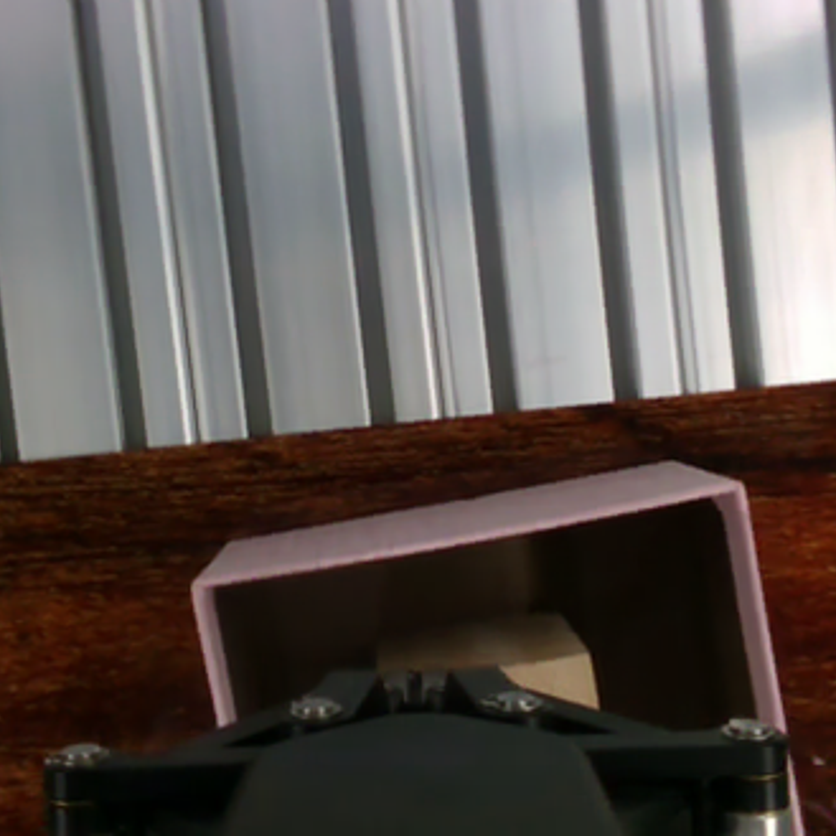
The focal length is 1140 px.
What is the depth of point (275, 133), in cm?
37.0
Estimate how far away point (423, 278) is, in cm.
37.3
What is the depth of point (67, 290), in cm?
36.8
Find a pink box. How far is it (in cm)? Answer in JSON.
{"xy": [613, 547], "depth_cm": 37.3}
